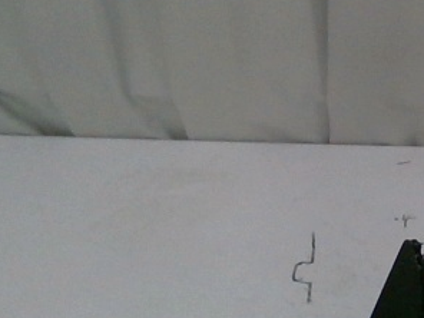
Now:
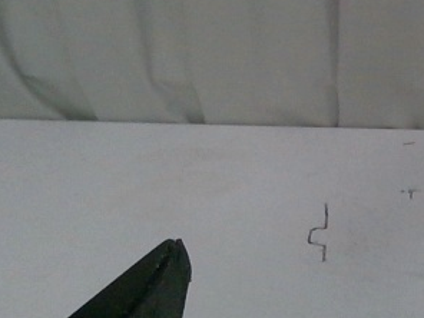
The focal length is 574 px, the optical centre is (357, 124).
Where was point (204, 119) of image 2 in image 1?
[186, 135]
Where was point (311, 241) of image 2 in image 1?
[296, 278]
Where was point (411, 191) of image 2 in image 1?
[406, 218]
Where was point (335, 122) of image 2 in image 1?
[326, 138]
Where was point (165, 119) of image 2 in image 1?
[144, 135]
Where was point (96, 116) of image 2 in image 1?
[71, 132]
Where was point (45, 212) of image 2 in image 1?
[10, 243]
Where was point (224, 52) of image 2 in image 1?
[204, 67]
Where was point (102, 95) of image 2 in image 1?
[76, 111]
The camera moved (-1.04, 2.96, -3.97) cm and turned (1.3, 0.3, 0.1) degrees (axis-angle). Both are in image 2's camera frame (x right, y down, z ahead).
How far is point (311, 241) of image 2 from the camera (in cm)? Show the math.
In image 1: (296, 278)
Lens distortion: small
With the camera's turn undone = (296, 278) rotated by (-1.3, -0.3, -0.1) degrees = (293, 292)
Parallax in y = 292 − 241 = 51 px
Pixels from centre = 292 − 124 = 168 px
Depth = (focal length × move down − pixels from centre × move ahead) ÷ parallax = (574 × 2.96 − 168 × (-3.97)) ÷ 51 = (1699.04 − (-666.96)) ÷ 51 = 2366 ÷ 51 = 46.4 cm
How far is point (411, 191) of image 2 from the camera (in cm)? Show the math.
In image 1: (406, 218)
Lens distortion: small
With the camera's turn undone = (406, 218) rotated by (-1.3, -0.3, -0.1) degrees = (403, 231)
Parallax in y = 231 − 191 = 40 px
Pixels from centre = 231 − 124 = 107 px
Depth = (focal length × move down − pixels from centre × move ahead) ÷ parallax = (574 × 2.96 − 107 × (-3.97)) ÷ 40 = (1699.04 − (-424.79)) ÷ 40 = 2123.83 ÷ 40 = 53.1 cm
